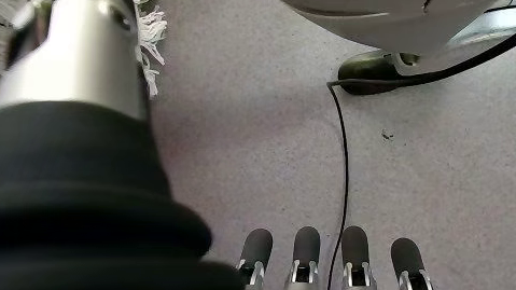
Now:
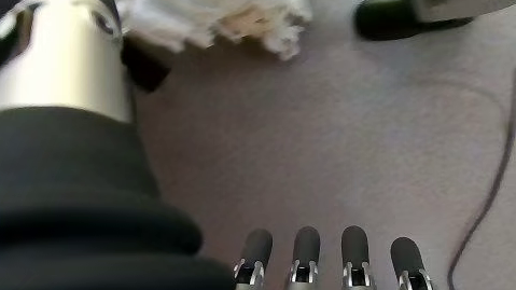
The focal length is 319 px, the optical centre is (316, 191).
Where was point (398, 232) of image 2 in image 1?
hidden
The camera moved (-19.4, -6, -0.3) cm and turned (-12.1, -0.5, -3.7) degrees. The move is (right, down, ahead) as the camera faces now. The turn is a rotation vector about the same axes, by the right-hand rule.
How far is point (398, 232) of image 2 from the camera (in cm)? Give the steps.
In image 1: hidden, so can't triangulate
Estimated depth ≈ 51.0 cm
